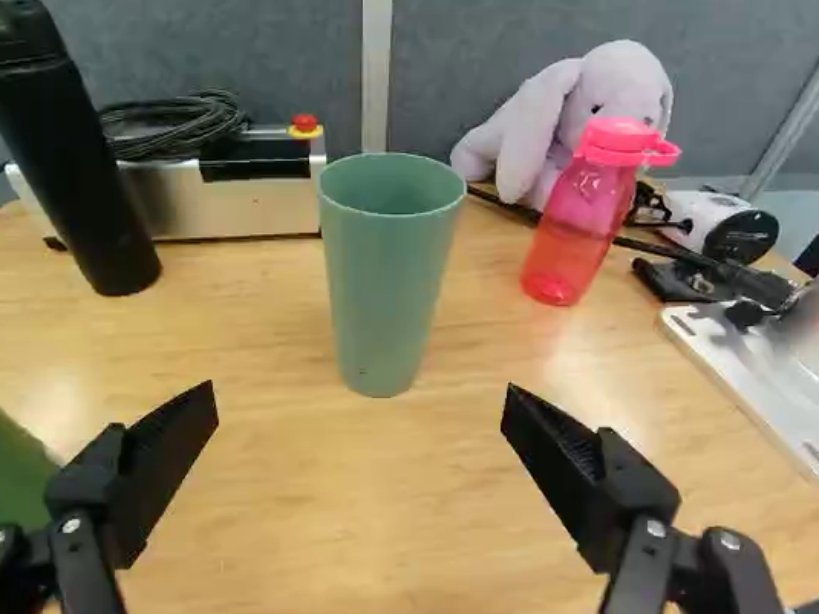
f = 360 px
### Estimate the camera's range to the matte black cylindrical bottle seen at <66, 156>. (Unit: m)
0.305 m

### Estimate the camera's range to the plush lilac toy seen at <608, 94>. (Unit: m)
0.390 m

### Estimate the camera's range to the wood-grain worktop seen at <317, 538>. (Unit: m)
0.225 m

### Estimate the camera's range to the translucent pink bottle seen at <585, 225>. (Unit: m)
0.328 m

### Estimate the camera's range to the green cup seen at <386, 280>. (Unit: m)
0.214 m

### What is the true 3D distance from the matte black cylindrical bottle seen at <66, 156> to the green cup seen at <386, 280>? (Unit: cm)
30.2 cm

